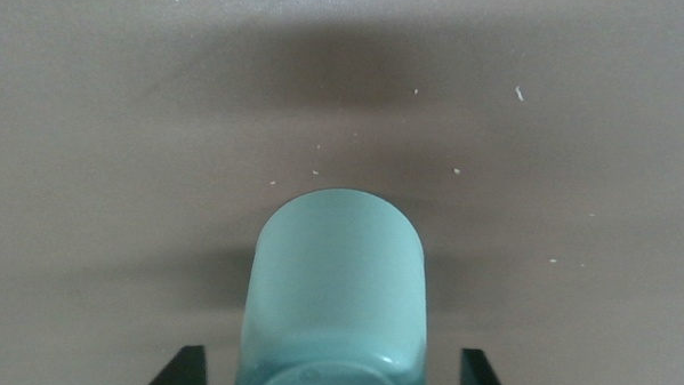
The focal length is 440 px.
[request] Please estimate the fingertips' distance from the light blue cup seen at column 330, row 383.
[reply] About 4.6 cm straight-line.
